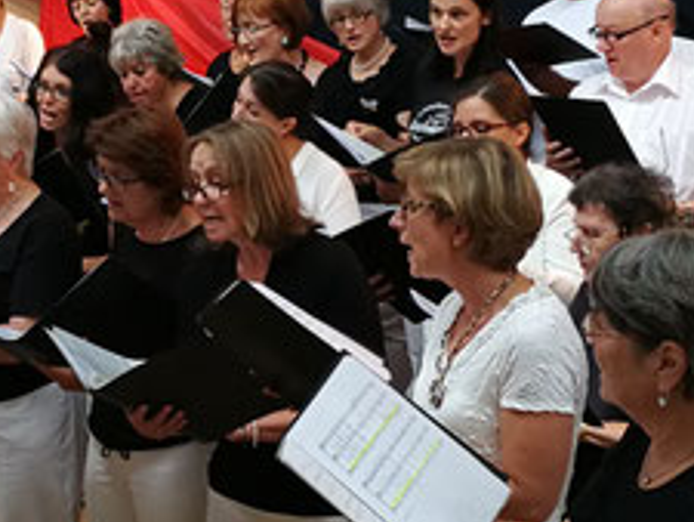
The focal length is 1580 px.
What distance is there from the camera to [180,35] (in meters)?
7.35

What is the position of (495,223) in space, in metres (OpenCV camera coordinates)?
(0.24, -0.06, 2.56)

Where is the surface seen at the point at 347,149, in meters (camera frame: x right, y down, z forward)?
(0.00, -0.29, 4.19)

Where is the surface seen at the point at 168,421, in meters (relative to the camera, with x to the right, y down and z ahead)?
(-0.34, 0.31, 3.02)

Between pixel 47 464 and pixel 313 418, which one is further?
pixel 47 464

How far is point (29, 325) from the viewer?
138 inches

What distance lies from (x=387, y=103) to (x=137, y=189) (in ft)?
5.17

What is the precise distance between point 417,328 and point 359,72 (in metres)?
0.96

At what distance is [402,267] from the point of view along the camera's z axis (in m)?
3.58

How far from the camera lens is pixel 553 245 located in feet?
11.7

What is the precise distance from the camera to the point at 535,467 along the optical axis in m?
2.47

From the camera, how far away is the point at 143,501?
3.48 m

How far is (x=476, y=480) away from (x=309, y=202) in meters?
1.85

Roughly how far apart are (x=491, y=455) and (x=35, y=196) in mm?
1626

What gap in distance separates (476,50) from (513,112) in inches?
36.7

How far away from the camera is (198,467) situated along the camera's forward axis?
3.48 m

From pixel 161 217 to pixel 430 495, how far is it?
1553mm

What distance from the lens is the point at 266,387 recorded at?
2658 millimetres

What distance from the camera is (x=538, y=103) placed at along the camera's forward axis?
3.63 metres
